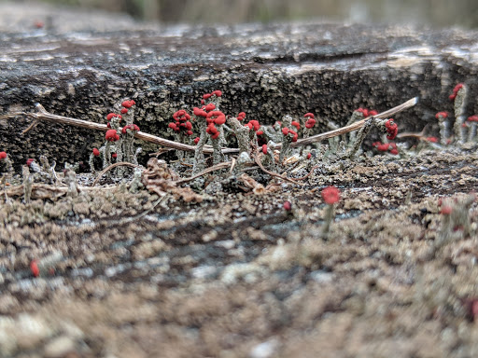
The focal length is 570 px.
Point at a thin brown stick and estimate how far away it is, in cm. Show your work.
Pixel: (350, 127)
Edge pixels: (274, 147), (417, 101)
Size in the image = √((417 − 274)² + (147 − 101)²) = 150 px
Actual size ≈ 2.5 cm
Distance from the camera = focal length × actual size ÷ size in the image = 570 × 2.5 ÷ 150 = 9.5 cm
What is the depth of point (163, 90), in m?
0.10
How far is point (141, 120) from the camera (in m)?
0.10
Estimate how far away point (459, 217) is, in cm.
7.0
